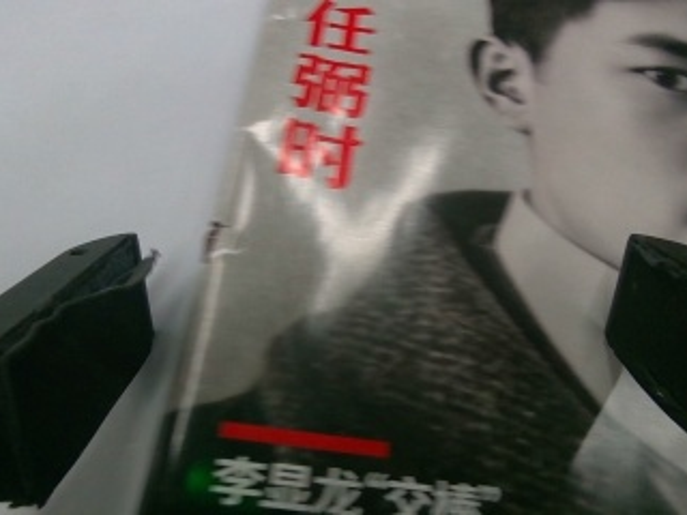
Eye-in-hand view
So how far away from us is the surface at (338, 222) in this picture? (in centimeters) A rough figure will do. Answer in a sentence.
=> The z-distance from the camera to the surface at (338, 222) is 11 cm.
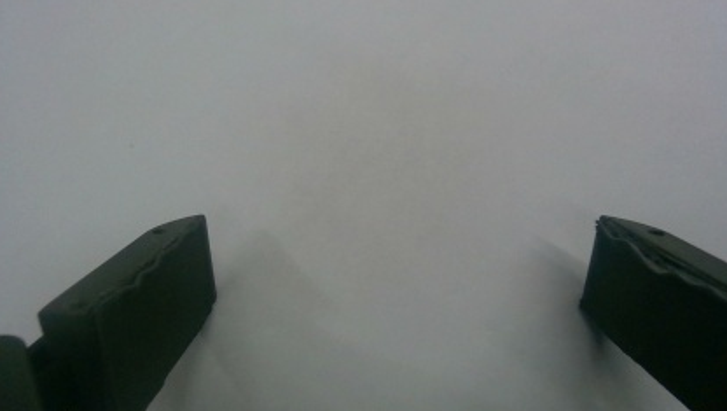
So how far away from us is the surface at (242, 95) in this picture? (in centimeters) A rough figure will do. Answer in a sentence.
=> The z-distance from the camera to the surface at (242, 95) is 13 cm.
